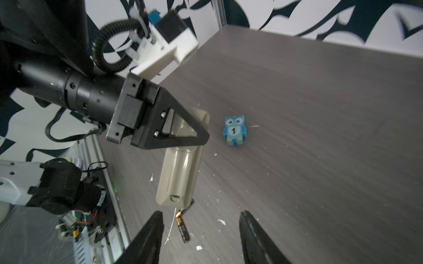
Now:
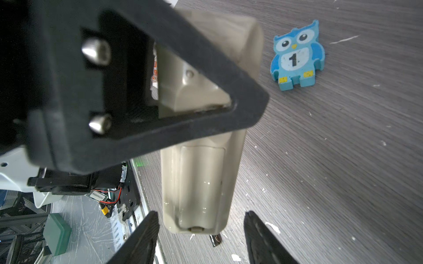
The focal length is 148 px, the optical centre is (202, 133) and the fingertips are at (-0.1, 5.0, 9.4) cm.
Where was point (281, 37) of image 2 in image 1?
[228, 118]
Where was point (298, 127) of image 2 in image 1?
[235, 164]
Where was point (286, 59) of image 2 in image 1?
[230, 129]
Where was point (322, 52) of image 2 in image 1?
[245, 129]
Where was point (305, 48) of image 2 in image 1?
[238, 126]
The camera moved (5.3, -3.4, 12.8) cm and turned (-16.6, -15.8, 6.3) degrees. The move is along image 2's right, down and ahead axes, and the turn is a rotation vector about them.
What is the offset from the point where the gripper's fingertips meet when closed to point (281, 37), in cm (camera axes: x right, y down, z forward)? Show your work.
Same point in image 1: (228, 118)
Lens distortion: small, but non-square pixels can throw off triangulation
Estimated depth ≈ 19.3 cm
Right of the camera ≈ 10.4 cm
Down from the camera ≈ -11.8 cm
From the fingertips = (right, down, depth) − fingertips = (10.4, -11.8, 19.3) − (-0.1, 5.0, 9.4) = (10.5, -16.8, 9.9) cm
Is that point where the fingertips would close? no
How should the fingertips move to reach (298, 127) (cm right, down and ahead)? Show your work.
Same point in image 1: (235, 164)
Lens distortion: small, but non-square pixels can throw off triangulation
Estimated depth ≈ 17.5 cm
Right of the camera = (x − centre x) × depth / focal length = (298 − 202) × 17.5 / 148 = 11.4 cm
Down from the camera = (y − centre y) × depth / focal length = (127 − 133) × 17.5 / 148 = -0.7 cm
From the fingertips = (right, down, depth) − fingertips = (11.4, -0.7, 17.5) − (-0.1, 5.0, 9.4) = (11.5, -5.7, 8.1) cm
Is that point where the fingertips would close? no
